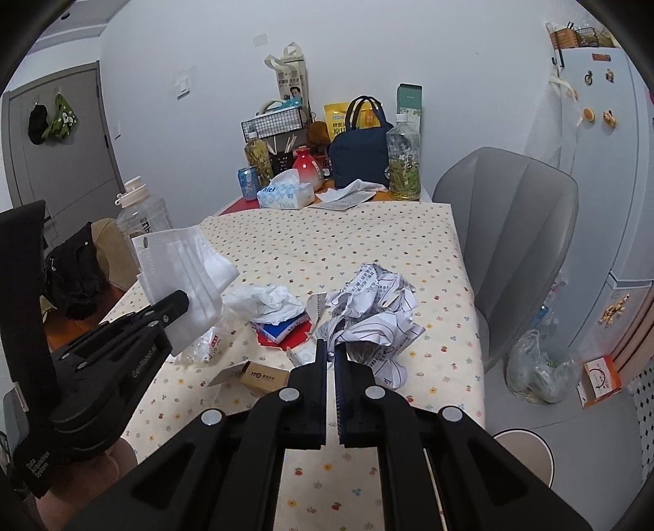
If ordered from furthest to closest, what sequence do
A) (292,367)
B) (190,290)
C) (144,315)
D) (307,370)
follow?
1. (292,367)
2. (190,290)
3. (144,315)
4. (307,370)

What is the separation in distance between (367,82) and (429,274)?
86.0cm

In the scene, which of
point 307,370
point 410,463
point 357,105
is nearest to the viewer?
point 410,463

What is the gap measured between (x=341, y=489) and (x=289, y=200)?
0.616 m

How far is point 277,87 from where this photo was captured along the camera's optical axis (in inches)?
31.78

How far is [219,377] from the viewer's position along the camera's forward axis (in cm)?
24.4

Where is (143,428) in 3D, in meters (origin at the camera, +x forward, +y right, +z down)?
(0.200, -0.220, 0.178)

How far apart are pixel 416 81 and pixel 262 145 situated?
652mm

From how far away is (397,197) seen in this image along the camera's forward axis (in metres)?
0.627

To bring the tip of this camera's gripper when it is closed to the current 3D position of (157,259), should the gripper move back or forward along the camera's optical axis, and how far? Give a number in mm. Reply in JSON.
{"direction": "forward", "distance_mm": 34}

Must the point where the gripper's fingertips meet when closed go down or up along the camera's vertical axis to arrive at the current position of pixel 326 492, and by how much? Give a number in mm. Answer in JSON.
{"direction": "down", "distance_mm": 141}

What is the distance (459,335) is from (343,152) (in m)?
0.601

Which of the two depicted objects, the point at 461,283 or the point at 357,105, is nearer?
the point at 461,283

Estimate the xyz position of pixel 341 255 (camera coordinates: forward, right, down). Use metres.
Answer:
(0.435, 0.026, -0.042)

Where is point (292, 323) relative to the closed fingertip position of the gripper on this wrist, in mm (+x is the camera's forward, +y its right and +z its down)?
(161, -42, 15)

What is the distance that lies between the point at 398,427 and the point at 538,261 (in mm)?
561

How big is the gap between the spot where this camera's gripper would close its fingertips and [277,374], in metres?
0.120

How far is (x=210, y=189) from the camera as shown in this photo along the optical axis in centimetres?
118.6

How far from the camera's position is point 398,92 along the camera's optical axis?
0.708 meters

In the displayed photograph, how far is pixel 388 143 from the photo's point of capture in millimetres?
558

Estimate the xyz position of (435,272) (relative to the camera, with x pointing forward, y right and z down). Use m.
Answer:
(0.365, 0.169, -0.012)

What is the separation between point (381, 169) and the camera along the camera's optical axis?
655 millimetres

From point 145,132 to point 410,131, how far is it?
1492 mm

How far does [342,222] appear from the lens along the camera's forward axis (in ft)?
1.782

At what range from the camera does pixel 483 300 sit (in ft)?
2.115

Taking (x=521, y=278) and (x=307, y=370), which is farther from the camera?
(x=521, y=278)

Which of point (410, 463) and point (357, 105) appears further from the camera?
point (357, 105)
